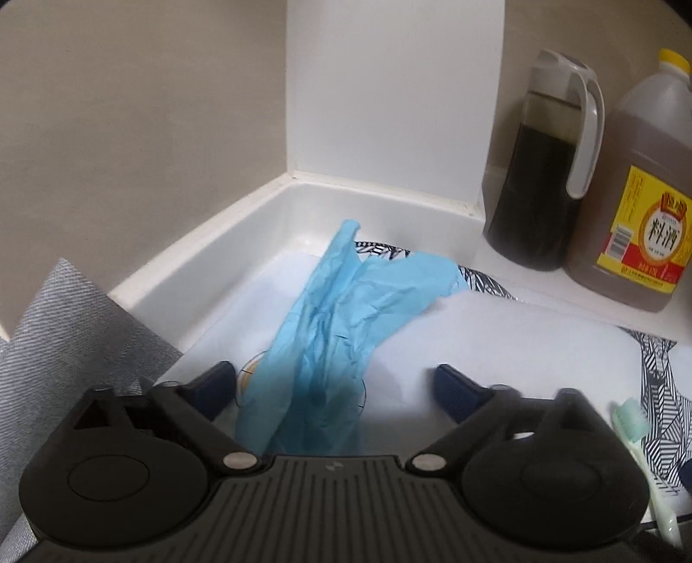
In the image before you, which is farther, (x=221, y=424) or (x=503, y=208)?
(x=503, y=208)

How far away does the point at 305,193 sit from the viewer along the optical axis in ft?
0.79

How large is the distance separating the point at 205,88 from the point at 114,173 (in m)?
0.07

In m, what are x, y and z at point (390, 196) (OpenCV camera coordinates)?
(0.038, -0.066, 0.223)

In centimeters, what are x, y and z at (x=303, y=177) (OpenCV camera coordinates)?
(-2.6, -8.6, 23.7)

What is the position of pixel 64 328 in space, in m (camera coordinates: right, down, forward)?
(-0.092, 0.013, 0.080)

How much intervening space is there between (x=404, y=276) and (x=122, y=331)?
11.9cm

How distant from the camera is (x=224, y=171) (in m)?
0.17

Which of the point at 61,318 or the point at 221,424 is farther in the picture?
the point at 221,424

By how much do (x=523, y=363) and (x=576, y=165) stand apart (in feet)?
0.48

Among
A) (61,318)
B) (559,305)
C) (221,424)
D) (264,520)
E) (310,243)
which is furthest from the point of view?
(310,243)

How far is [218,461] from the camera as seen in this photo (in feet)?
0.19

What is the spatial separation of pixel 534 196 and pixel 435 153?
0.10m

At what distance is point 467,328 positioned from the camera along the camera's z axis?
177 mm

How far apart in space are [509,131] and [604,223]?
14.4cm

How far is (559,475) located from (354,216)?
0.22m

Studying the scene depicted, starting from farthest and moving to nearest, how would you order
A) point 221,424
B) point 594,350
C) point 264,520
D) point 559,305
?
point 559,305 → point 594,350 → point 221,424 → point 264,520

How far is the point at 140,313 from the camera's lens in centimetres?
12.8

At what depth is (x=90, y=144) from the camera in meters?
0.09

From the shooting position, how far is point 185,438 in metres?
0.07

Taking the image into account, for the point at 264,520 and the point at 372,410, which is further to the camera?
the point at 372,410

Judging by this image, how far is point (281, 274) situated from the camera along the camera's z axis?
0.697 feet

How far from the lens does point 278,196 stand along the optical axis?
0.22 metres
